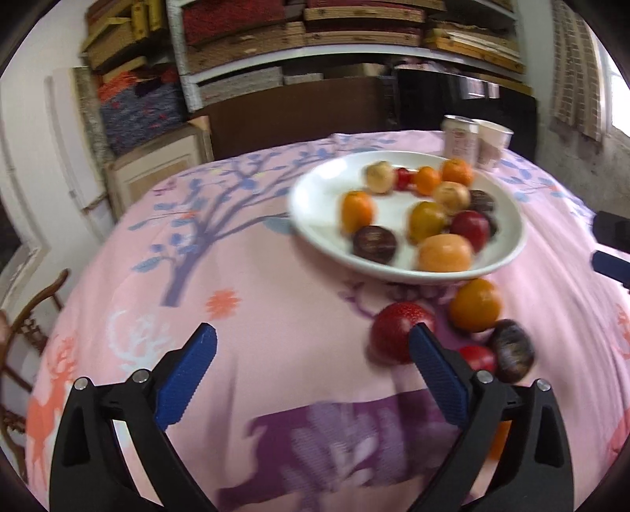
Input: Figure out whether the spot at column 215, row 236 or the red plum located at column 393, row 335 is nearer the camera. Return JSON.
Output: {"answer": "red plum located at column 393, row 335"}
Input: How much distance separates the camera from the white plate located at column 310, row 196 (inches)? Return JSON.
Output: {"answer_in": 10.4}
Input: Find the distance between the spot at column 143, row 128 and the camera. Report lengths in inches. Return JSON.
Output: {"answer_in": 36.7}
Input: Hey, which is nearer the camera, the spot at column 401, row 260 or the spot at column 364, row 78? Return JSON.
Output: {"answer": "spot at column 401, row 260"}
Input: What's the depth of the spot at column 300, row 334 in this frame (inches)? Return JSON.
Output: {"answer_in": 6.5}
